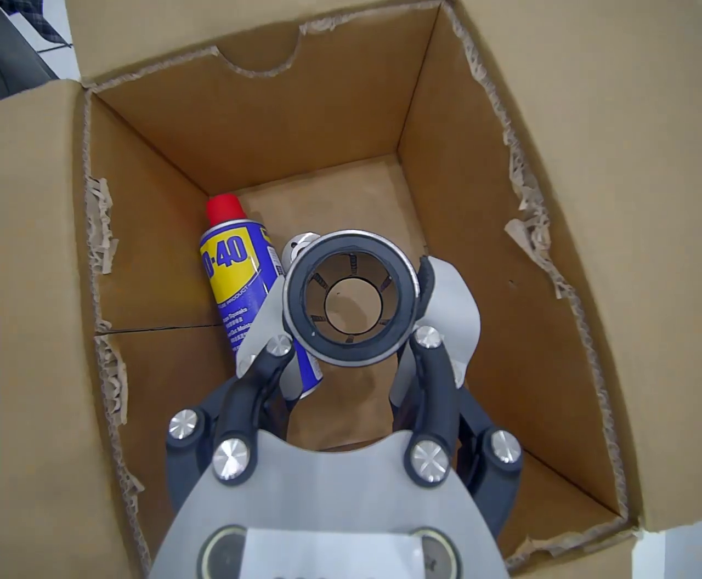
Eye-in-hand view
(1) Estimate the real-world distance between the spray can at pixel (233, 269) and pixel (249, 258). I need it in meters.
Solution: 0.015m.
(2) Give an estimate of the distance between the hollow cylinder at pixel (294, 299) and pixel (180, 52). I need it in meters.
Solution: 0.164m.
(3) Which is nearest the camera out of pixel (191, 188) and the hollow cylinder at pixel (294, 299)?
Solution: The hollow cylinder at pixel (294, 299).
